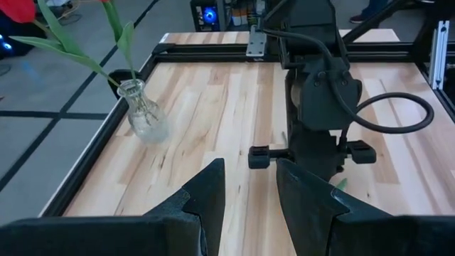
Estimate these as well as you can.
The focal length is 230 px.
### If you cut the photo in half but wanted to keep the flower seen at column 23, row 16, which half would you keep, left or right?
left

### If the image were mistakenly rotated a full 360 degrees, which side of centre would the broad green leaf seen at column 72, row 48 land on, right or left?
left

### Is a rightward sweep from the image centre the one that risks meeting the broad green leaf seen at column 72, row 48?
no

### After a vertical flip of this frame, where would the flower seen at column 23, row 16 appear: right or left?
left

